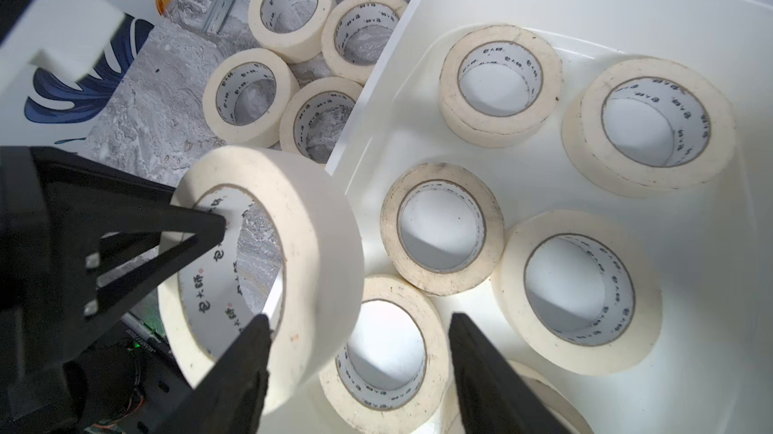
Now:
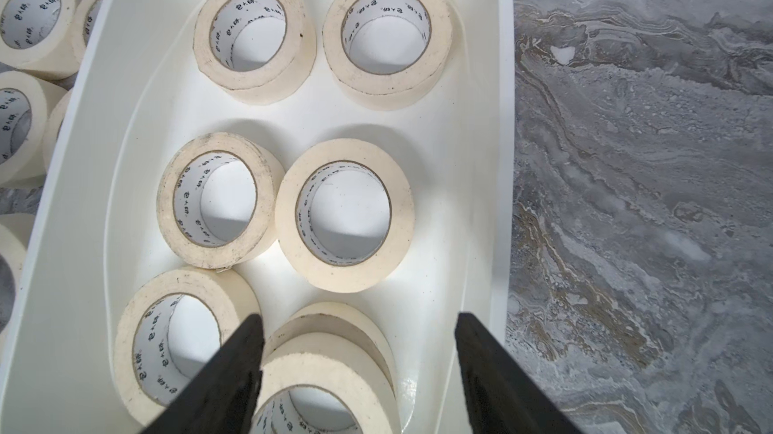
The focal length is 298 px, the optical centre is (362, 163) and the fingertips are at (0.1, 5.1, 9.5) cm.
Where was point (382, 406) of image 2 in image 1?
out of view
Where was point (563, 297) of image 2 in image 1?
out of view
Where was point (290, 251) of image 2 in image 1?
[511, 305]
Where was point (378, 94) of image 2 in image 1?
[637, 182]
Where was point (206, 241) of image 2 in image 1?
[418, 261]
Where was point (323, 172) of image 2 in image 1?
[555, 239]
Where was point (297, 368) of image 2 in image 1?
out of view
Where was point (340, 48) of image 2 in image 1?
[599, 123]
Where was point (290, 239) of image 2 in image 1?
[515, 294]
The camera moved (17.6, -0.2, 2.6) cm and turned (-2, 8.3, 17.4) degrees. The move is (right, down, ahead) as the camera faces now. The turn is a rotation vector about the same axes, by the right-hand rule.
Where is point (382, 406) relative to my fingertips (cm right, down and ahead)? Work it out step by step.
In image 1: out of view, so can't triangulate
Depth by eye ≈ 18.7 cm
Right of the camera ≈ 1.2 cm
Down from the camera ≈ 14.3 cm
Offset = (right, down, depth) - fingertips = (1.2, 14.3, 18.7) - (0.1, 5.1, 9.5) = (1.1, 9.2, 9.2) cm
Between the fingers? no
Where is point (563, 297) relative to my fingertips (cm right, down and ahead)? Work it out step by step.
In image 1: out of view, so can't triangulate
Depth by eye ≈ 24.9 cm
Right of the camera ≈ 16.9 cm
Down from the camera ≈ 10.5 cm
Offset = (right, down, depth) - fingertips = (16.9, 10.5, 24.9) - (0.1, 5.1, 9.5) = (16.8, 5.4, 15.4) cm
Between the fingers? no
